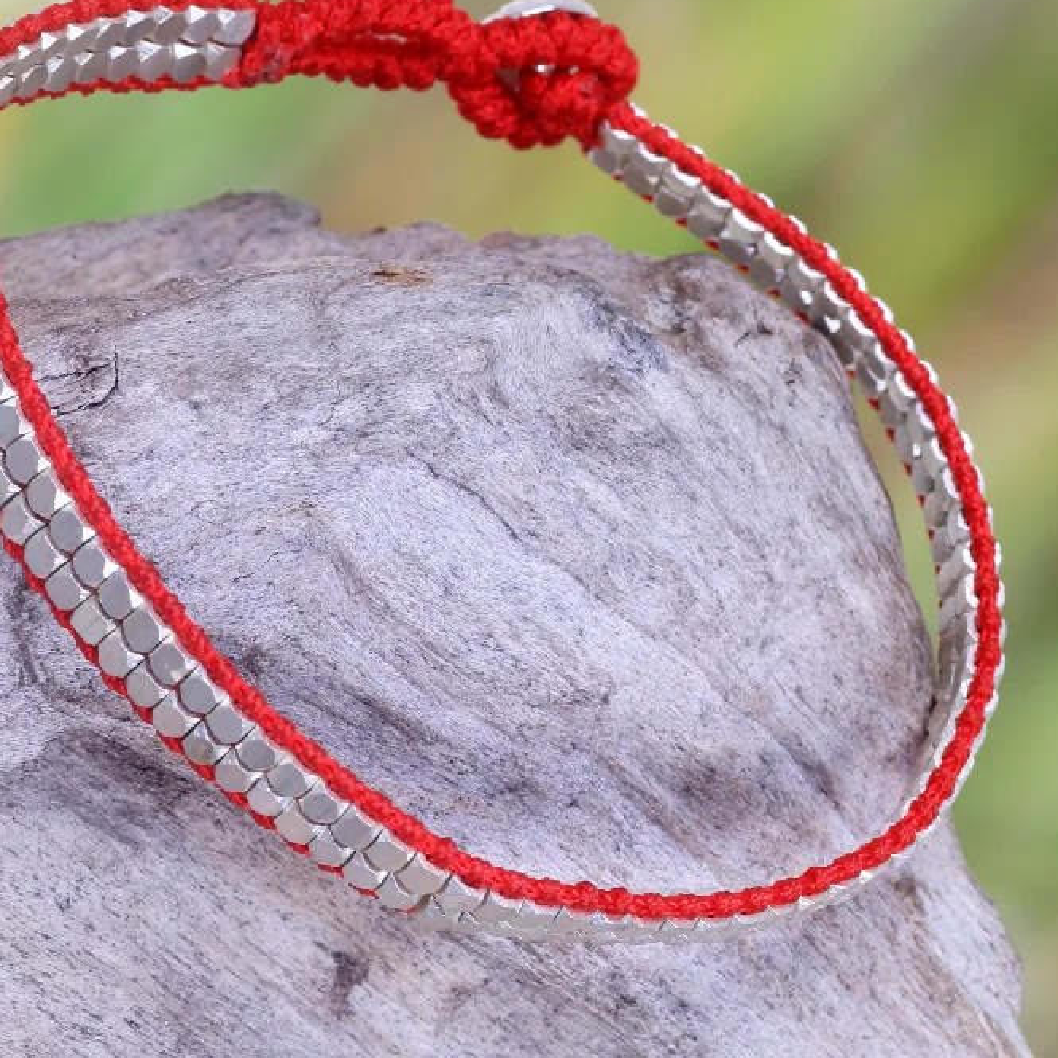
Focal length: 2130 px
the macrame knot span	2.2 cm
the macrame knot width, estimated	0.7 cm
